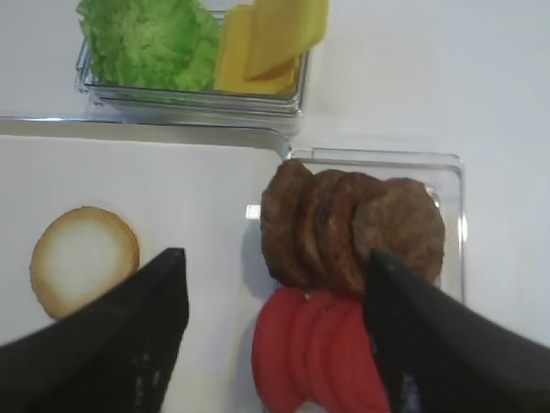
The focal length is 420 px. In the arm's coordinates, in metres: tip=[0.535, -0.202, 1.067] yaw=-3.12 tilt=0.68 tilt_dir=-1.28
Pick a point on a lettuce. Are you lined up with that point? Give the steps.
Lettuce: at (148, 43)
Going straight down, the gripper lands at: (331, 299)
Offset right in the image: about -0.162 m
Offset up in the image: about 0.232 m
Image right, in the arm's axes = (cos(yaw), sin(yaw)) = (cos(-3.12), sin(-3.12)) = (-1.000, -0.022)
Image up, in the arm's axes = (-sin(yaw), cos(yaw)) = (0.022, -1.000)
Move = offset right * image right + offset up * image up = -0.162 * (-1.000, -0.022) + 0.232 * (0.022, -1.000) = (0.167, -0.228) m
Goal = tip + move = (0.535, -0.202) + (0.167, -0.228) = (0.702, -0.430) m
Distance to move = sqrt(0.167^2 + (-0.228)^2) = 0.283 m
Lined up (within 0.02 m)? 0.283 >= 0.02, so no
